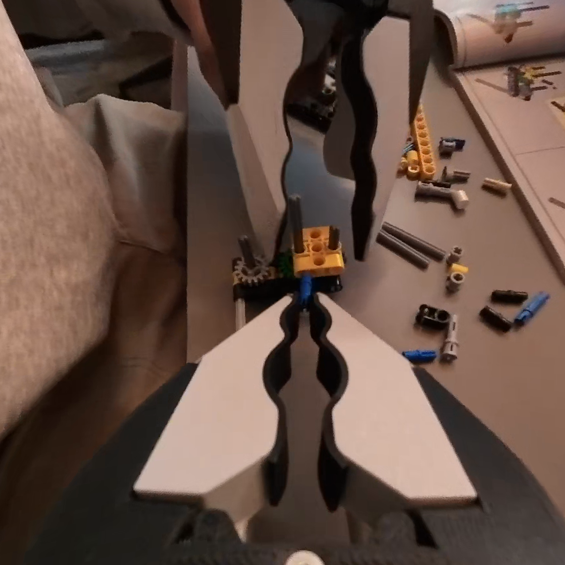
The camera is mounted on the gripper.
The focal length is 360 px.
lens-to-point at [287, 53] distance (centimetres) ... 15.2
lens-to-point at [411, 99] distance (centimetres) ... 17.1
lens-to-point at [49, 50] distance (centimetres) ... 167.3
lens-to-point at [271, 364] distance (centimetres) ... 9.5
